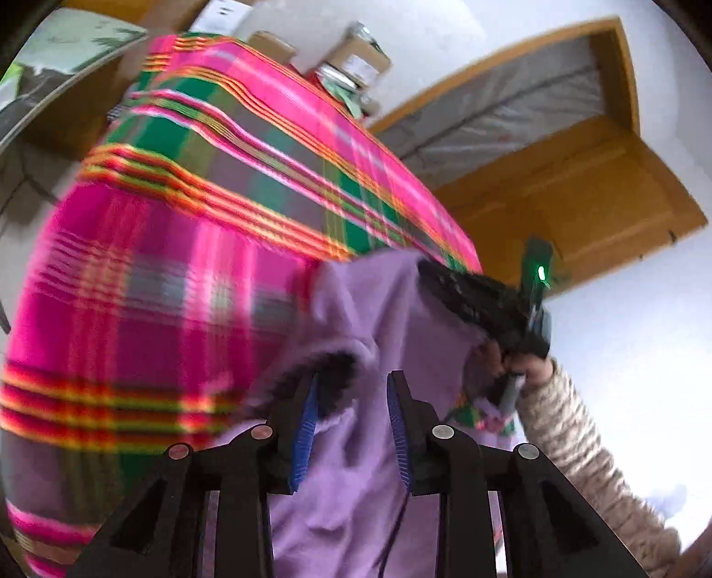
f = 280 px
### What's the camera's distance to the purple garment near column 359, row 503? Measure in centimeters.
I'd say 15.3 centimeters.

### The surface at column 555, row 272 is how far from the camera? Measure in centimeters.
I'd say 110.2 centimeters.

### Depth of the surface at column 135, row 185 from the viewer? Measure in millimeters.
Around 112 millimeters.

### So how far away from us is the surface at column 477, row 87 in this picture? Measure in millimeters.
Close to 1173 millimeters.

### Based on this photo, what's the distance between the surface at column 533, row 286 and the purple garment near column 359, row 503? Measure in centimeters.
About 23.9 centimeters.

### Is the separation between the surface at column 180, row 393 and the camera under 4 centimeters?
no

